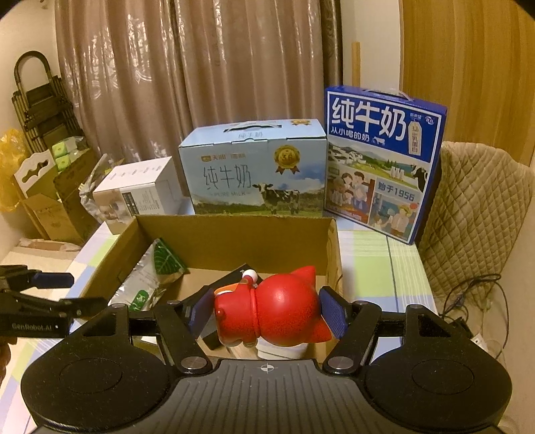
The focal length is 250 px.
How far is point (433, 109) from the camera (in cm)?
30.4
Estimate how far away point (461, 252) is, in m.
0.552
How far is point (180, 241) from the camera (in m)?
0.420
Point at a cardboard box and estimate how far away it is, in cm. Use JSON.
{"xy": [142, 187], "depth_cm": 48.4}
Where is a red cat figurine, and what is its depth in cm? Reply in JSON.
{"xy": [281, 311], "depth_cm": 11.8}
